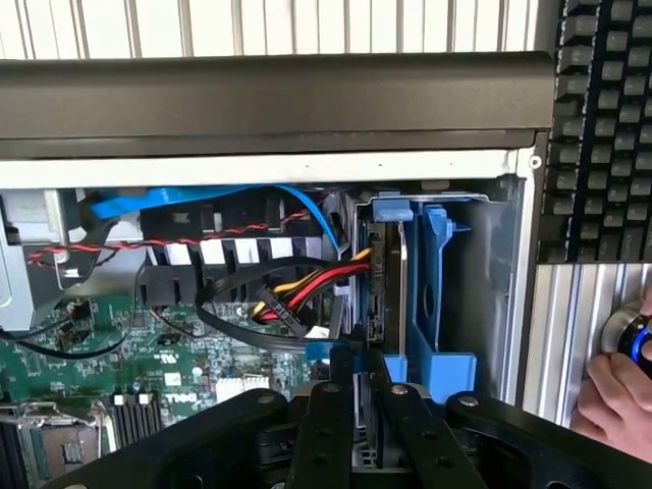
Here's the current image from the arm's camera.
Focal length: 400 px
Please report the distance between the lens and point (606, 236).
30.7 cm

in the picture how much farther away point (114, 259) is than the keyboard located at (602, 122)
4.5 cm

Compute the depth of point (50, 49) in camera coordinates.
30.4 cm

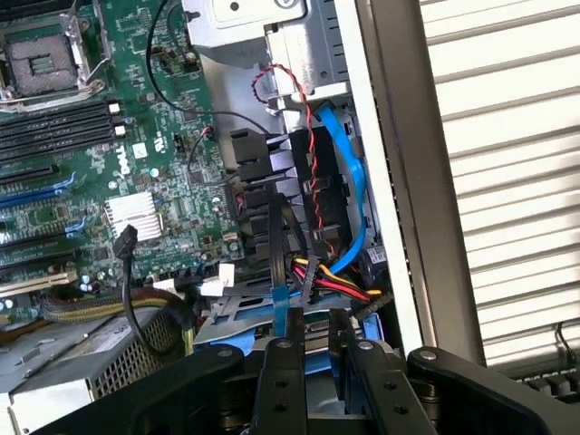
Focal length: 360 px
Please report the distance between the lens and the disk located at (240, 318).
24.6 cm

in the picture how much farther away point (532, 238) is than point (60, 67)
5.3 cm

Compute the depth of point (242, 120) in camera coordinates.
34.9 cm

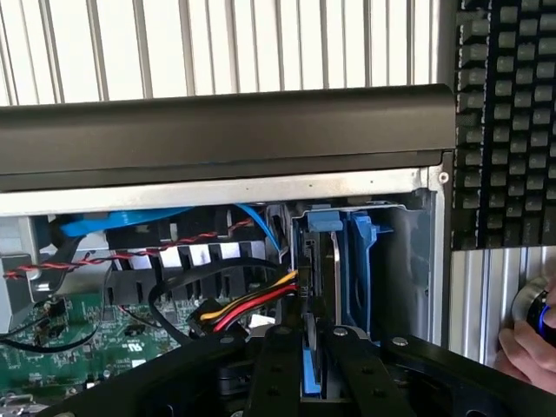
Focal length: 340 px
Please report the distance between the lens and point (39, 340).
30.6 cm

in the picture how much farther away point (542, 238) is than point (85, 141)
16.6 cm

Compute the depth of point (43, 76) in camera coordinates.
30.4 cm

